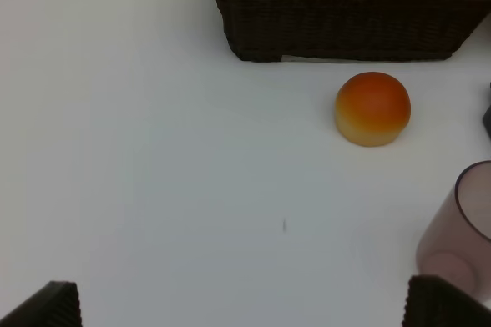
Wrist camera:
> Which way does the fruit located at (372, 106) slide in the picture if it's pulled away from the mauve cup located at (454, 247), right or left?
left
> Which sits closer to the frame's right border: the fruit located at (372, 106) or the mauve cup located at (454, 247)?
the mauve cup
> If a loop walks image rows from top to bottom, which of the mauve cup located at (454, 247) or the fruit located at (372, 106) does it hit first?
the fruit
